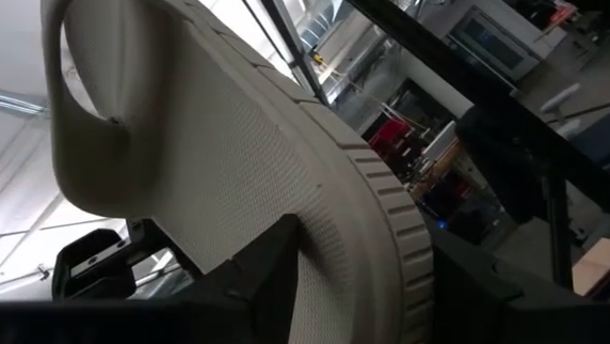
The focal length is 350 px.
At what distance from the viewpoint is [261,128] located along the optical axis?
0.105m

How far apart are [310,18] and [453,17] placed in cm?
211.0

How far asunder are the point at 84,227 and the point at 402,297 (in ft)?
15.848

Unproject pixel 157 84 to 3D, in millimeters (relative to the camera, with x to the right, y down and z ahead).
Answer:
(-63, -37, 150)

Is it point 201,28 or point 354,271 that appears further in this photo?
point 201,28

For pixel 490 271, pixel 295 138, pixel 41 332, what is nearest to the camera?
pixel 41 332

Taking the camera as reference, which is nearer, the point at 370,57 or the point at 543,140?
the point at 543,140

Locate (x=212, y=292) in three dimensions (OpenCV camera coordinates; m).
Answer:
(-0.016, 0.021, 0.062)

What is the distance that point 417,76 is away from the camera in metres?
4.535

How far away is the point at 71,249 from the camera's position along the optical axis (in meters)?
0.244

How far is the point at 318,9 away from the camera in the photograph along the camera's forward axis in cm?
430.6

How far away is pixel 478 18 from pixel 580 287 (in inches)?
200.20

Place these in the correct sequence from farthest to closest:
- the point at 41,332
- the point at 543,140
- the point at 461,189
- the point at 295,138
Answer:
1. the point at 461,189
2. the point at 543,140
3. the point at 295,138
4. the point at 41,332

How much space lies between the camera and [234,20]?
333.4 centimetres

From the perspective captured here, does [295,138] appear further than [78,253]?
No

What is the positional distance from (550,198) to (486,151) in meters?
1.398

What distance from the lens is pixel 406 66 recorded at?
15.068 ft

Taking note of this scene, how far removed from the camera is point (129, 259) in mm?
228

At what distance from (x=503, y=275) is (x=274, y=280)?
0.150 ft

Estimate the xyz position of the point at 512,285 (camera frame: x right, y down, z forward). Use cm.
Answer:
(3.8, 2.1, 6.0)

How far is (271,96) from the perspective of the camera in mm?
99

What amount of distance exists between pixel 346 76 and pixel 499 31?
218.6cm

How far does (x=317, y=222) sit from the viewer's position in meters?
0.094
